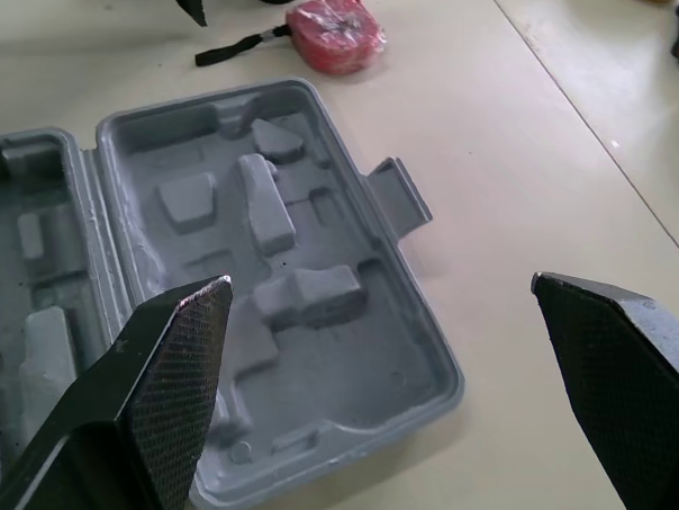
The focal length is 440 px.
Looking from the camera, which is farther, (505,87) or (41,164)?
(505,87)

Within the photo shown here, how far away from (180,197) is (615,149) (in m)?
0.279

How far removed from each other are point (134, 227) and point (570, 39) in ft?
1.132

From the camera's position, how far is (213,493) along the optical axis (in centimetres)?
16.2

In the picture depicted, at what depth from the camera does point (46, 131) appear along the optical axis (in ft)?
0.709

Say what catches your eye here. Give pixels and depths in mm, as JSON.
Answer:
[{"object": "tape measure", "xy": [338, 29], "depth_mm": 284}, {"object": "tool case", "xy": [288, 322], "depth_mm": 205}]

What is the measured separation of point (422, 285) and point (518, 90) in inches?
6.85

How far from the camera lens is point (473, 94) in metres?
0.296

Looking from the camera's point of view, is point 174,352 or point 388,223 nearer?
point 174,352

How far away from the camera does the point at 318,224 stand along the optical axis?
0.228 m

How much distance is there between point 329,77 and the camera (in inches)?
11.21

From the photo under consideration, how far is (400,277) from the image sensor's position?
8.33 inches

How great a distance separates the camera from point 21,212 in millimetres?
214

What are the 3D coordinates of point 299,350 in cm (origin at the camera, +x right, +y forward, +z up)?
(-1.8, 20.3, -4.4)

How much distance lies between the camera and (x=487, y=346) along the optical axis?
214 millimetres

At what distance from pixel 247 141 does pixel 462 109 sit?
142mm

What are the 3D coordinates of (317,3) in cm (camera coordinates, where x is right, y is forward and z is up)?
(-1.4, 29.1, 16.6)

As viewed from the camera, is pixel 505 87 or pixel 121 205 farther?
pixel 505 87
